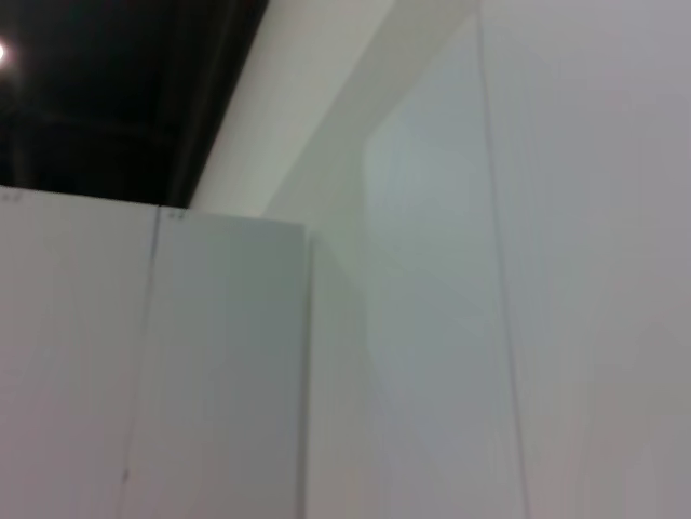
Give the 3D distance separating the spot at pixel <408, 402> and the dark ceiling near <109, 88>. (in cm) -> ~324.0 centimeters
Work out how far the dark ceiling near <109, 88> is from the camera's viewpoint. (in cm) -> ~361.2 centimeters
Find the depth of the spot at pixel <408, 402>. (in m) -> ~0.932 meters
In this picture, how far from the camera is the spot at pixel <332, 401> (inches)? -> ~48.0 inches
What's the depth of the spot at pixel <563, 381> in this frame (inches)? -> ~25.1 inches
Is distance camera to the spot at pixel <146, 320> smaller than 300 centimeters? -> yes
